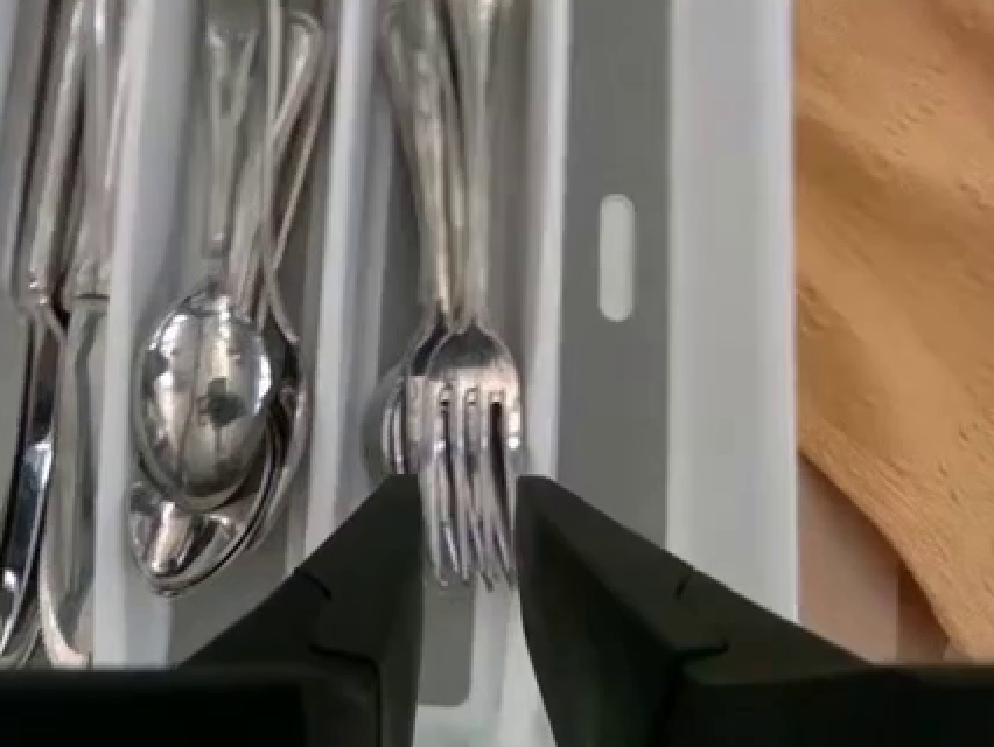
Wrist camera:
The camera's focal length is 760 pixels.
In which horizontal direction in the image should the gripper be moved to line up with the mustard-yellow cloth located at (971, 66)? Right.
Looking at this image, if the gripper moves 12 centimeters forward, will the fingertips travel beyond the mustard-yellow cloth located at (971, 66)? No.
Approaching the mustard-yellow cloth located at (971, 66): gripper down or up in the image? Up.
